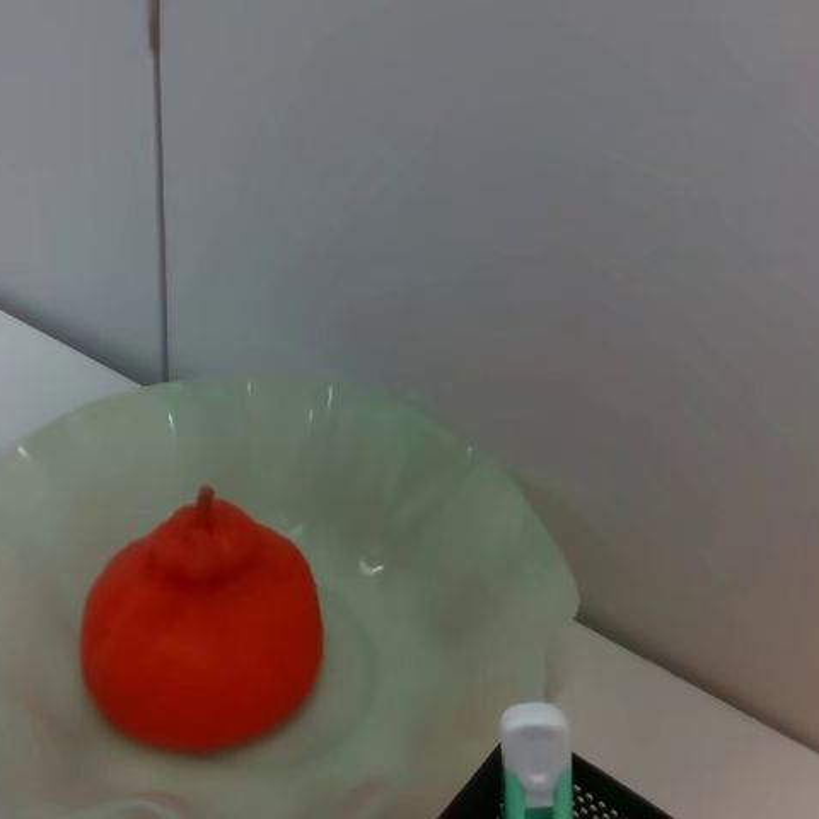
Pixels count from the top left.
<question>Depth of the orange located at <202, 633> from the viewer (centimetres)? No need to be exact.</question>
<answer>33 cm</answer>
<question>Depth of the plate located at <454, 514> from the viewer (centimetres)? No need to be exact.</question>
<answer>41 cm</answer>
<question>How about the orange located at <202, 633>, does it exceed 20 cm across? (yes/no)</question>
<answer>No</answer>
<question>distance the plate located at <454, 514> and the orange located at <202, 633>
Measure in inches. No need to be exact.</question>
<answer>5 in</answer>
